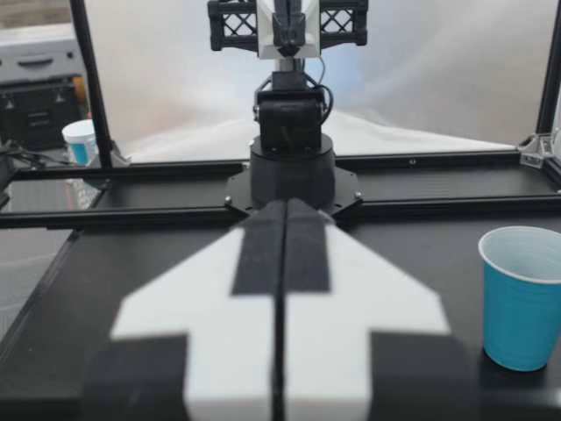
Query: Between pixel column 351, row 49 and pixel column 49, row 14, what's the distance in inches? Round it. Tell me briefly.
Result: 112 in or so.
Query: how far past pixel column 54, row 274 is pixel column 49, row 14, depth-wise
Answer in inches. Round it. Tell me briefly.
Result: Roughly 99 in farther from the camera.
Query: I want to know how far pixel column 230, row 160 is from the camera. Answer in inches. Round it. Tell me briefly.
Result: Somewhere near 39 in.
